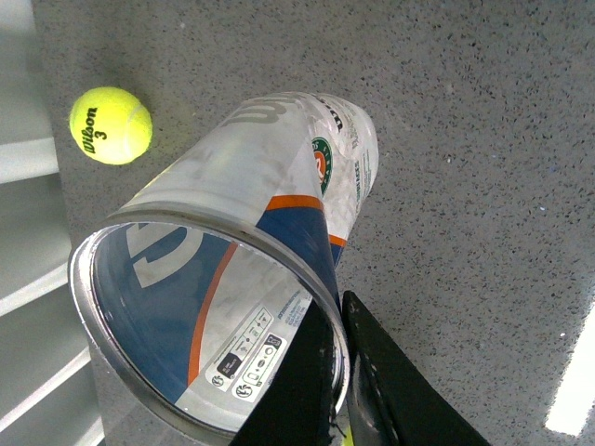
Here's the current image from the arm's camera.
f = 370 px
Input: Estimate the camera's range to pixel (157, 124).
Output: 367mm
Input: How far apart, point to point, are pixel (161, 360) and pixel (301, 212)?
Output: 66mm
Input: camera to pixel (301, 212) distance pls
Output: 95mm
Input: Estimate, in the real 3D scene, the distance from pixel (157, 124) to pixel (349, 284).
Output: 245mm
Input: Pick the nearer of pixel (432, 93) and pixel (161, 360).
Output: Pixel (161, 360)
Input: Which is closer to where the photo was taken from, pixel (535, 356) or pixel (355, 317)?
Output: Pixel (355, 317)
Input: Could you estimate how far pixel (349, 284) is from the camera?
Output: 351mm
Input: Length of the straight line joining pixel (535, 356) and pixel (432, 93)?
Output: 238mm
